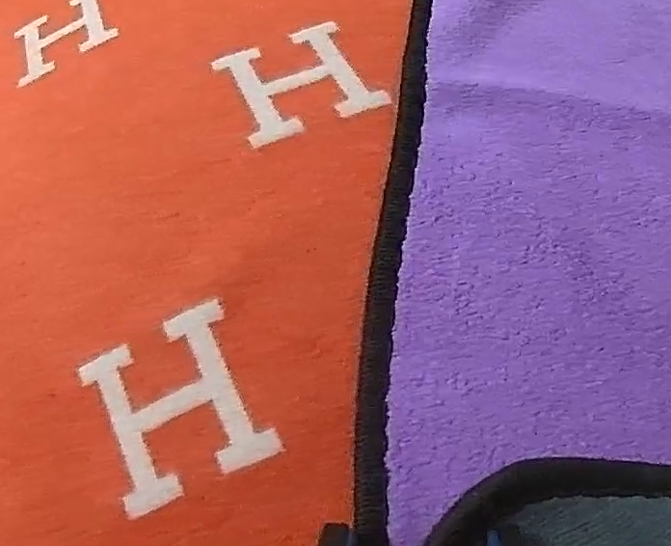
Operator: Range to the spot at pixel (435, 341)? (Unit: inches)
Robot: 5.6 inches
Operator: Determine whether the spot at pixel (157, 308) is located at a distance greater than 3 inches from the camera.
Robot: yes
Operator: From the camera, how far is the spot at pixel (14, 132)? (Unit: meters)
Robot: 0.199 meters
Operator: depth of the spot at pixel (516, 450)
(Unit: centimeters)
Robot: 12.8 centimeters
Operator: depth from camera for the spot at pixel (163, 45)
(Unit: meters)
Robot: 0.205 meters
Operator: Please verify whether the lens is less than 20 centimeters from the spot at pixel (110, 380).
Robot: yes
